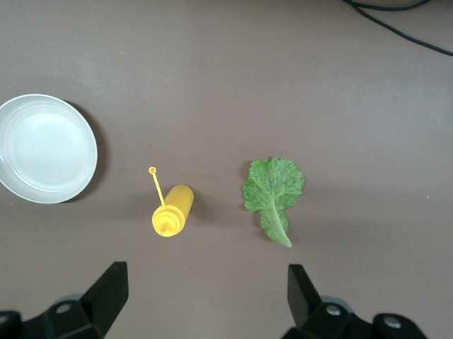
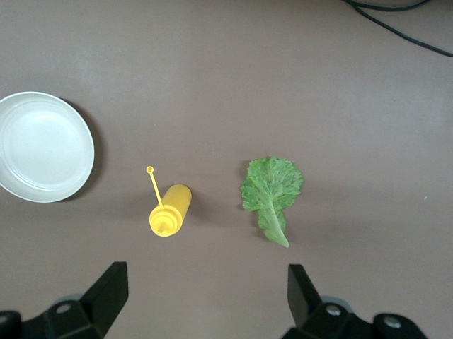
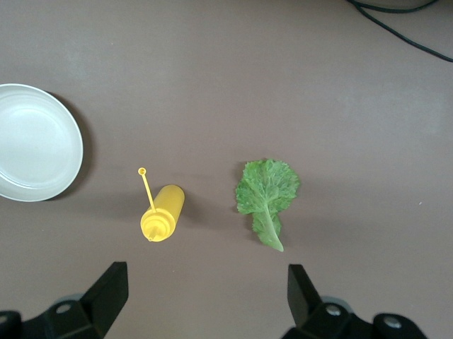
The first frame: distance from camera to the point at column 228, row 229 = 549 millimeters
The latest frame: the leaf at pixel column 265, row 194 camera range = 499 millimeters
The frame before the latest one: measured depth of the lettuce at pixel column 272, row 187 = 513 millimeters
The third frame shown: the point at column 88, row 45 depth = 455 millimeters
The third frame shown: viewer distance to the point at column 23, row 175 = 486 millimeters
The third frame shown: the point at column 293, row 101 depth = 491 millimeters
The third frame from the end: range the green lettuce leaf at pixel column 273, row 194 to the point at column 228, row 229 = 116 millimeters
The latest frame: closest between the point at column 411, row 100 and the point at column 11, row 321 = the point at column 11, row 321
